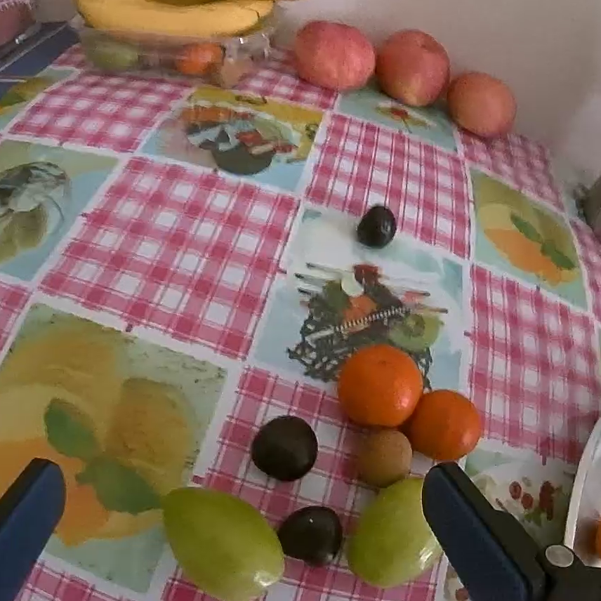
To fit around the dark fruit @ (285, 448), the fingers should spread 27 millimeters.
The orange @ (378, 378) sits 183 millimeters from the camera.
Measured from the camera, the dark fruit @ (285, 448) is 174 millimeters away.
